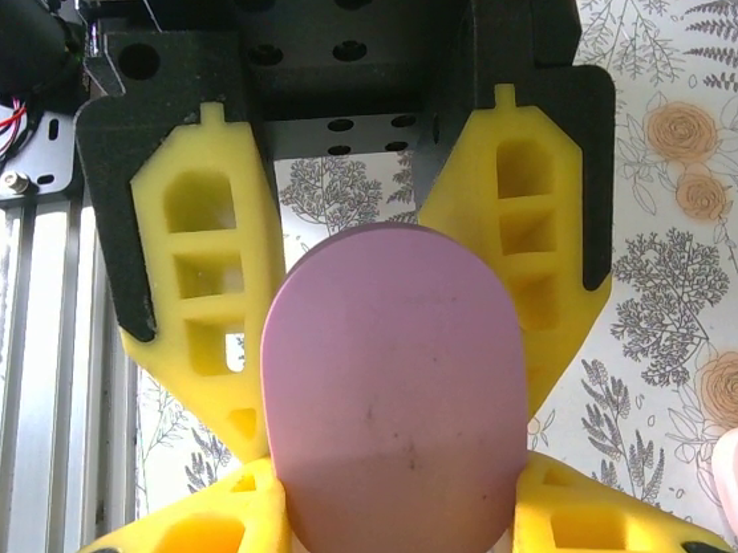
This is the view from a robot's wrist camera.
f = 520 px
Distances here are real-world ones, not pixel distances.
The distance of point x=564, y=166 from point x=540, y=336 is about 30 millimetres.
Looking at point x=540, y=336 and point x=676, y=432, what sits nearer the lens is point x=540, y=336.
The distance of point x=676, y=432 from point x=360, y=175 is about 215 millimetres.
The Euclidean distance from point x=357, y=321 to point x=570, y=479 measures 42 millimetres.
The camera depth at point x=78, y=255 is 314 millimetres.
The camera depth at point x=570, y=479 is 78 millimetres.
